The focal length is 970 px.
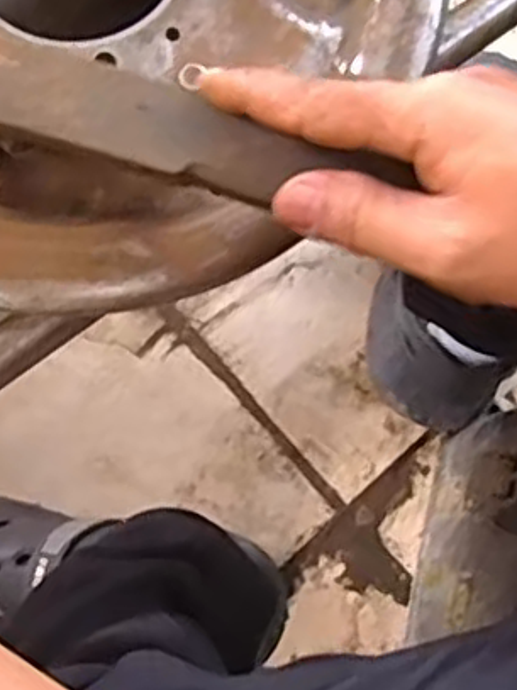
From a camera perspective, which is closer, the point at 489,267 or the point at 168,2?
the point at 489,267

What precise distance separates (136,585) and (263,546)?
8.45 inches

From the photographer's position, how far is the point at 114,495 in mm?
701

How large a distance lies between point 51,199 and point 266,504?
1.279 feet

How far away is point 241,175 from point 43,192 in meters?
0.092

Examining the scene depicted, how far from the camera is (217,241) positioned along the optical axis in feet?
1.200

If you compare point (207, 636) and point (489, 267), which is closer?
point (489, 267)

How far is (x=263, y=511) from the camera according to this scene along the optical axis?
71.3cm

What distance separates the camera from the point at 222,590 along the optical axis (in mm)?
548

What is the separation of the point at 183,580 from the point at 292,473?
207 millimetres

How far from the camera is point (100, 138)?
1.064 ft

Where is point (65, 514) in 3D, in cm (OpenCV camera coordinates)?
(-13.7, 11.8, 68.8)

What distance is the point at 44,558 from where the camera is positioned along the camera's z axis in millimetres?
603

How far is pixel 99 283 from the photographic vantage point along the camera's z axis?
1.187 ft

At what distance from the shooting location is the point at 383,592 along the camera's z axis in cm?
71.2

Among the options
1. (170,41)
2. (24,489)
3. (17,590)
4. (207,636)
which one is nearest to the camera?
(170,41)

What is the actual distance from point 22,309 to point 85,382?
13.84 inches

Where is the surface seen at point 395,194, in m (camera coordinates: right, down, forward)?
(0.042, -0.047, 0.303)

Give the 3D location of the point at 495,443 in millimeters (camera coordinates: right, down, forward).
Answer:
(137, 56, 586)

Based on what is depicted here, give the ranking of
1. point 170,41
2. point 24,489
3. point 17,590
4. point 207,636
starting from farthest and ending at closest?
point 24,489
point 17,590
point 207,636
point 170,41

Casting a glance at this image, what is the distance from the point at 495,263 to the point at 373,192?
44mm

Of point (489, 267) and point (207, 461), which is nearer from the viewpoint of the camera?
point (489, 267)

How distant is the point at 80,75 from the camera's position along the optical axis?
0.327 metres
